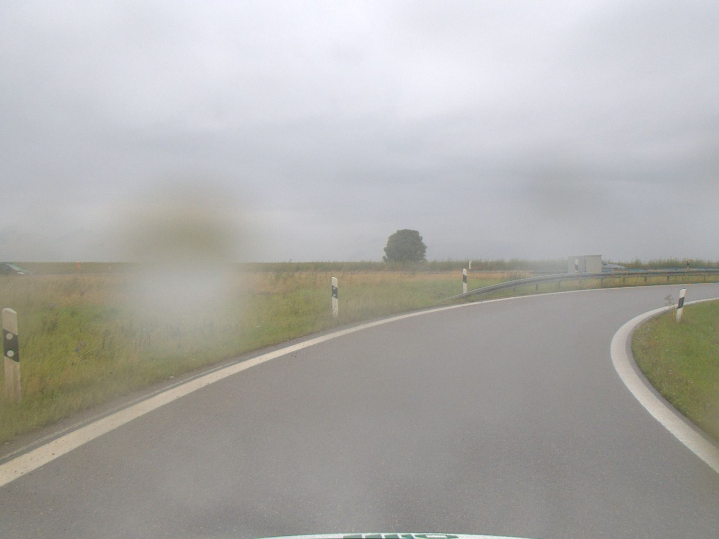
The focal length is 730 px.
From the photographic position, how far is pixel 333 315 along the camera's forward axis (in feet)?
55.3

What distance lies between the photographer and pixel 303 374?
31.2 feet

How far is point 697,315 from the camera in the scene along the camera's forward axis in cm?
1986

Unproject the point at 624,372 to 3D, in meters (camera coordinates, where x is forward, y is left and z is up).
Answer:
(10.62, -3.88, -1.43)

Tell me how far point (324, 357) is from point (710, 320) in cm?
1280

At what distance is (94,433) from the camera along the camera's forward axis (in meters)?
6.10

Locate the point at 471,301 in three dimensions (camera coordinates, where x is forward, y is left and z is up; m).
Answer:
(23.45, -3.61, -0.98)

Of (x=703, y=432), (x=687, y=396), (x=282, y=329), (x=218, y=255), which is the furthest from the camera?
(x=218, y=255)

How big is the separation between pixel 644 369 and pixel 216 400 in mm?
6652

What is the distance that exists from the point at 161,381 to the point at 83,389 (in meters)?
1.18

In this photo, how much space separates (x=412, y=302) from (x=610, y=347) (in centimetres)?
856

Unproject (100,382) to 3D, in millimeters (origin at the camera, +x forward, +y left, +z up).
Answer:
(8042, 2864, -1186)

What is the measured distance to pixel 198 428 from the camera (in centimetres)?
645

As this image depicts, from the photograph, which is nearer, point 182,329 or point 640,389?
point 640,389

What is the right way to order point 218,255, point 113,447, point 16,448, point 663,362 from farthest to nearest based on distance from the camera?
point 218,255
point 663,362
point 16,448
point 113,447

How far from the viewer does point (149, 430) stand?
6295 mm

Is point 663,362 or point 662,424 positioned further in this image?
point 663,362

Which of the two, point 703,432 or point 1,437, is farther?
point 703,432

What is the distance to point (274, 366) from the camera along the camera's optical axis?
9.98 m

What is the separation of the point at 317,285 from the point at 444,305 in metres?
9.78

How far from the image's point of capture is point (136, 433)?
20.3ft

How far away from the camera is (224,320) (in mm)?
17083

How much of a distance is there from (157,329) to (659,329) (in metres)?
10.7
